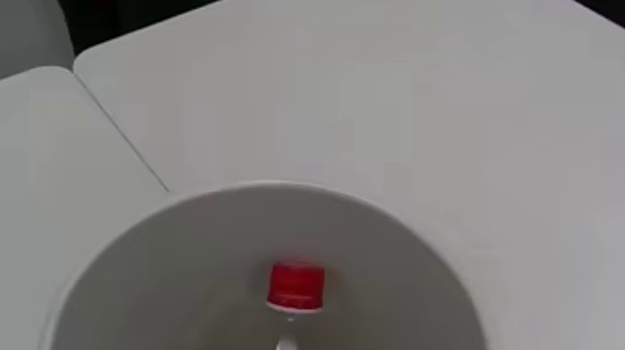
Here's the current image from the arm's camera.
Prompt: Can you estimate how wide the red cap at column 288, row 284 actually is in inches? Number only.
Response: 1.2

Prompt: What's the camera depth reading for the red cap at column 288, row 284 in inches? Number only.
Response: 16.1

